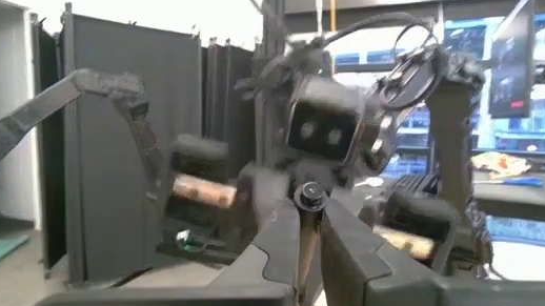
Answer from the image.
Looking at the spot at pixel (350, 218) and the spot at pixel (228, 35), the one further back is the spot at pixel (228, 35).
The spot at pixel (350, 218) lies at a distance from the spot at pixel (302, 114) of about 5 in.
Of the spot at pixel (302, 114) and the spot at pixel (15, 129), the one farther from the camera is the spot at pixel (15, 129).
Between the spot at pixel (104, 189) and the spot at pixel (19, 196), the one closer to the camera is the spot at pixel (104, 189).
From the look of it, the spot at pixel (387, 304) is 2 in from the camera.
The 3D distance between the spot at pixel (387, 304) and the spot at pixel (15, 129) comes to 28 in.
As the crow flies, the spot at pixel (228, 35) to the spot at pixel (104, 189) is 62 in.
